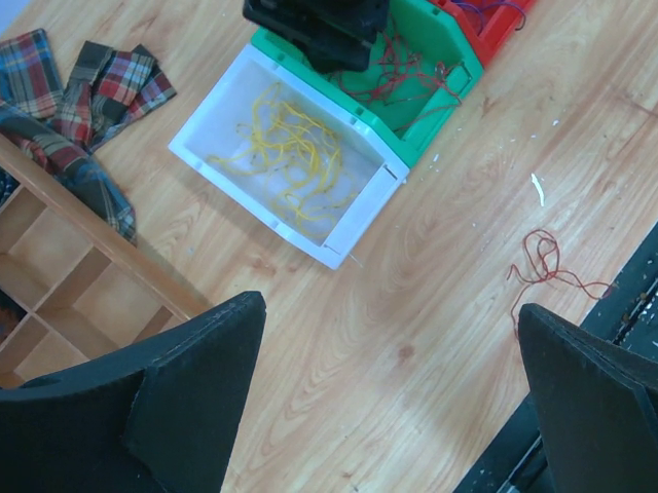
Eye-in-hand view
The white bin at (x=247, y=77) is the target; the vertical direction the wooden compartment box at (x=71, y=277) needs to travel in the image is up.
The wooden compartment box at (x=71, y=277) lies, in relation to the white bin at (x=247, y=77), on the left side of it in the image.
